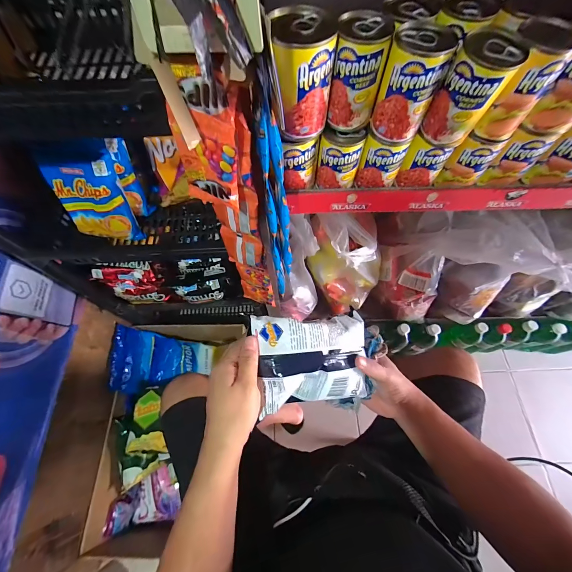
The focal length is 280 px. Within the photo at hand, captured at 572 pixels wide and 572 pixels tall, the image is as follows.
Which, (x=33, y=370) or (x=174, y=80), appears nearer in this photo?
(x=174, y=80)

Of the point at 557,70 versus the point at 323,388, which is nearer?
the point at 557,70

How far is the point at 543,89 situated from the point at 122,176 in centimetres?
65.2

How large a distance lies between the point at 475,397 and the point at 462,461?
8.31 inches

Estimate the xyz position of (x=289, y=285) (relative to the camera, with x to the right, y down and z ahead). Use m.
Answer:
(0.010, -0.001, 0.741)

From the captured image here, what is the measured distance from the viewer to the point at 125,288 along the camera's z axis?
725 mm

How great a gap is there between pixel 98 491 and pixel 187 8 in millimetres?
1035

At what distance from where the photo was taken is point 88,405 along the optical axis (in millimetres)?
717

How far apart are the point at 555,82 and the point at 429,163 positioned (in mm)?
120

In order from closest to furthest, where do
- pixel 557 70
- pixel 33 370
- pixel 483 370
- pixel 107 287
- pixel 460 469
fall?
pixel 557 70 → pixel 460 469 → pixel 33 370 → pixel 107 287 → pixel 483 370

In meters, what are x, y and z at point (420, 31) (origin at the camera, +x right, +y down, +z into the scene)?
(0.119, -0.223, 0.243)

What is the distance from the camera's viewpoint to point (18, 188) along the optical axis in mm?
537

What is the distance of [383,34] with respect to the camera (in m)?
0.249

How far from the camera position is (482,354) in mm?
1091

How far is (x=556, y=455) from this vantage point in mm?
984

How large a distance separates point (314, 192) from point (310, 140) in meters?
0.068

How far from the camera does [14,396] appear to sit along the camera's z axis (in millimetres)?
524

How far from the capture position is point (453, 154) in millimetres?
335

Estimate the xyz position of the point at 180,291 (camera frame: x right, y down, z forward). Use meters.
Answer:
(-0.279, 0.015, 0.730)

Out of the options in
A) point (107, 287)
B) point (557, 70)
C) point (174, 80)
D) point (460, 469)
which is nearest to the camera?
point (174, 80)

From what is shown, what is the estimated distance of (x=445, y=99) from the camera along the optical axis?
0.269 m

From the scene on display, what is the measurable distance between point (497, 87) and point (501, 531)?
0.485 m
